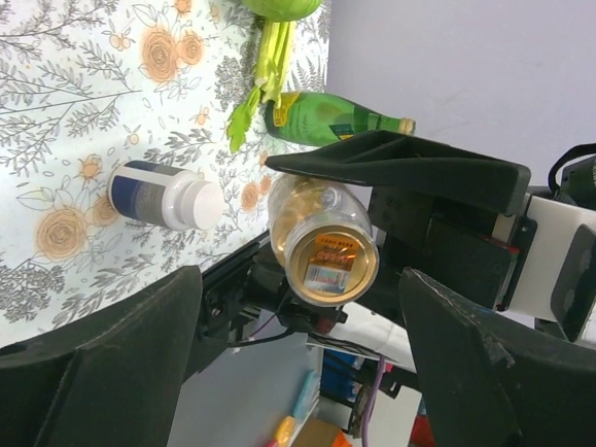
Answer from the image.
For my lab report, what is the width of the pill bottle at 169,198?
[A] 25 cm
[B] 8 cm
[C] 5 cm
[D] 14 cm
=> C
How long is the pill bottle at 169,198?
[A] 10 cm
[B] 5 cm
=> A
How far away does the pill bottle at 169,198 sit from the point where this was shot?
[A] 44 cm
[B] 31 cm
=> B
